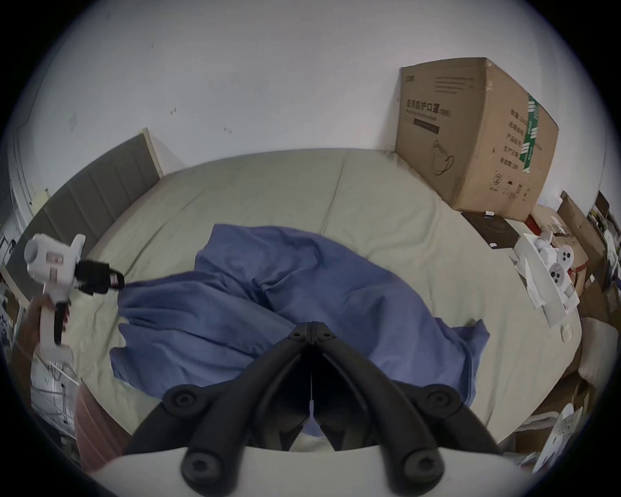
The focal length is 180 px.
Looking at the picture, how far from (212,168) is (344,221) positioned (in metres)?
0.779

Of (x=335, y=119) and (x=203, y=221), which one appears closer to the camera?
(x=203, y=221)

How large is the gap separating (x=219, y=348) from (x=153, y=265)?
12.27 inches

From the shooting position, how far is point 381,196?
49.1 cm

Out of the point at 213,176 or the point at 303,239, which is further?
the point at 213,176

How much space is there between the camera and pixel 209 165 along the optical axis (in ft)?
2.784

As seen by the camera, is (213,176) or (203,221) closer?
(203,221)

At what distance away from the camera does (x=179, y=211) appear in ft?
1.676

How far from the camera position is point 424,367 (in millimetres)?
163

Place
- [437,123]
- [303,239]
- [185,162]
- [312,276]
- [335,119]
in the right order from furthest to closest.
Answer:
[185,162]
[335,119]
[437,123]
[303,239]
[312,276]

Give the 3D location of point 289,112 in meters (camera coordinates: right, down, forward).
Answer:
(-0.105, -0.686, 0.761)

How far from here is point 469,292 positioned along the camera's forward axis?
0.258 metres

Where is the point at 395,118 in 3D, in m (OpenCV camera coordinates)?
(0.450, -0.691, 0.749)

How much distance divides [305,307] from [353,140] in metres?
0.934

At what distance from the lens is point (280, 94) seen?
2.266 ft

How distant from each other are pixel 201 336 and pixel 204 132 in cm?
107.7

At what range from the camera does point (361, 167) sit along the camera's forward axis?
26.01 inches

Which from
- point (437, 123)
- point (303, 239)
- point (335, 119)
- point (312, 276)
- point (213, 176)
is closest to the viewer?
point (312, 276)

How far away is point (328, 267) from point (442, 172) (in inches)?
21.89

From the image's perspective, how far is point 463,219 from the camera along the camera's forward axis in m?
0.414

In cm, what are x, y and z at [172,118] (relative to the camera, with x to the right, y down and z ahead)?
(-81.2, -76.5, 69.5)

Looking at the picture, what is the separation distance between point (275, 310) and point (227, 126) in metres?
1.011

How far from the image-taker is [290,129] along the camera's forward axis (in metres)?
0.826
